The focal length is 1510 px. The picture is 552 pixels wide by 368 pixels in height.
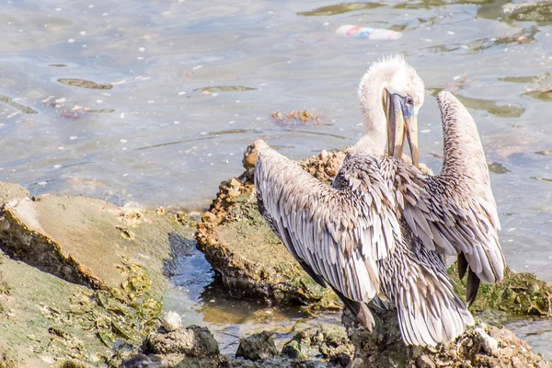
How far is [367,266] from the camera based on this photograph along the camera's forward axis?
8023mm

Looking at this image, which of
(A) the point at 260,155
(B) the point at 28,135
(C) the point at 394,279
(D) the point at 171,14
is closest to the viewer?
(C) the point at 394,279

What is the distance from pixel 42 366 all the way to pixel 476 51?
1545 cm

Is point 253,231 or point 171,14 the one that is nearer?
point 253,231

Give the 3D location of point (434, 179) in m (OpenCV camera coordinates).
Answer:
(0.89, -0.02, 8.51)

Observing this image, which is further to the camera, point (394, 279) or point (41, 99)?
point (41, 99)

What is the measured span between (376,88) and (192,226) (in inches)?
133

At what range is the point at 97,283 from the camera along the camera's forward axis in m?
9.98

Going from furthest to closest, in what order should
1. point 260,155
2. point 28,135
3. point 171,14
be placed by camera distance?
point 171,14, point 28,135, point 260,155

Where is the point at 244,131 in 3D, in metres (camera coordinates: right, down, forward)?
(-0.38, -0.64, 18.34)

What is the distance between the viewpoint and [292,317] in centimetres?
1036

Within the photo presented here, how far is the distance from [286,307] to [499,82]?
33.4 ft

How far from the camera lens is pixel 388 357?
26.0ft

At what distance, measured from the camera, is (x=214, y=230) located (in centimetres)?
1151

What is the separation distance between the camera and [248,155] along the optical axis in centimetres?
1201

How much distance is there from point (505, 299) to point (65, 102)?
35.6 ft

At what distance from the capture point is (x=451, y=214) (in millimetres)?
8070

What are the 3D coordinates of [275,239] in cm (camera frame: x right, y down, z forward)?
(0, 42, 1128)

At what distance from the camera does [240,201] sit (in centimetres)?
1195

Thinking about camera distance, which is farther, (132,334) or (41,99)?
(41,99)

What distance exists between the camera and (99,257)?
1052 centimetres

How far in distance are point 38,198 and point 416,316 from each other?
174 inches

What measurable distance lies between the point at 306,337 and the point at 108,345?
128 centimetres
